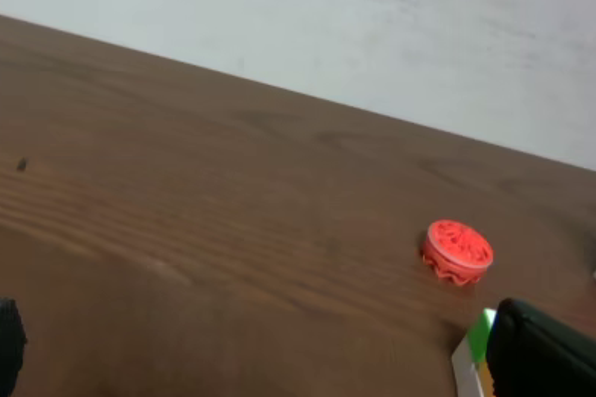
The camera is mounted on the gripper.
Q: For a two-finger grasp, how wide is the orange round toy?
A: It's about 4.7 centimeters across.
Q: I'd like the distance from the camera to the orange round toy.
A: Roughly 37.5 centimeters from the viewpoint.
